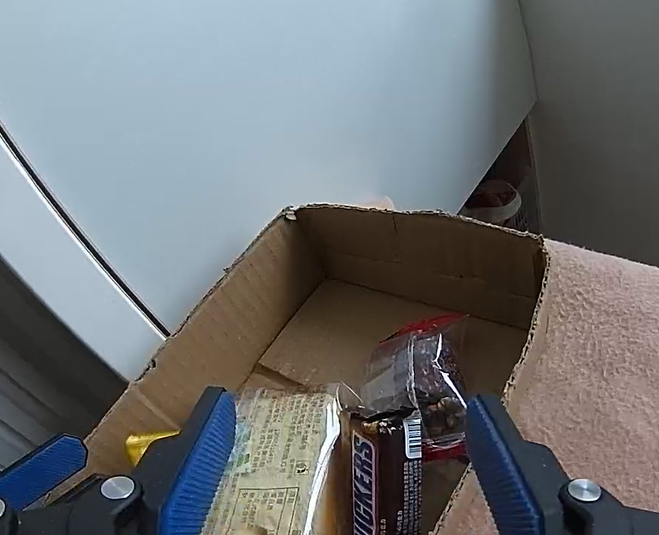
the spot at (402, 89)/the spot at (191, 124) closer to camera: the spot at (191, 124)
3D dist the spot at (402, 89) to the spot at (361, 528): 37.2 centimetres
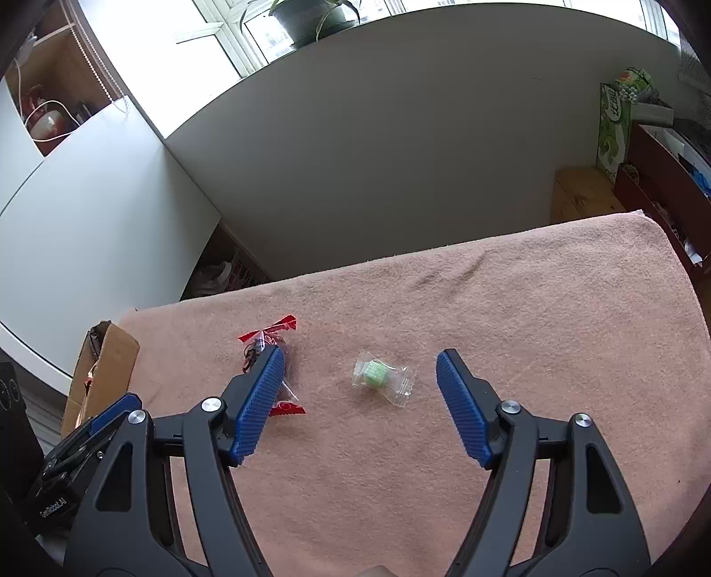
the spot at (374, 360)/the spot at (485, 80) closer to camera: the spot at (374, 360)
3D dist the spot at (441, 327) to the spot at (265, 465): 16.1 centimetres
